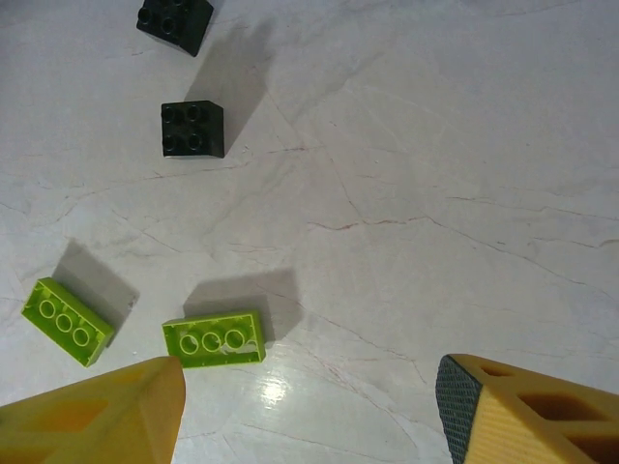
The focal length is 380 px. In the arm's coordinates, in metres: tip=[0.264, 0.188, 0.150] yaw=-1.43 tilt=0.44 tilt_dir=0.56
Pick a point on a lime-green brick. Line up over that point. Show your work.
Lime-green brick: pixel (61, 316)
Spot straight below the gripper: (353, 277)
Offset right in the picture ~ -0.203 m
Offset up in the picture ~ -0.031 m
Picture right, in the arm's axes = (cos(yaw), sin(yaw)) = (cos(-1.43), sin(-1.43)) = (0.140, -0.990)
Picture up, in the arm's axes = (-sin(yaw), cos(yaw)) = (0.990, 0.140)
Move = offset right * picture right + offset up * picture up = -0.203 * (0.140, -0.990) + (-0.031) * (0.990, 0.140) = (-0.059, 0.197) m
Goal = tip + move = (0.264, 0.188) + (-0.059, 0.197) = (0.205, 0.385) m
Length of the move = sqrt((-0.059)**2 + 0.197**2) = 0.206 m
Lined up before the move (within 0.02 m)? 0.206 >= 0.02, so no
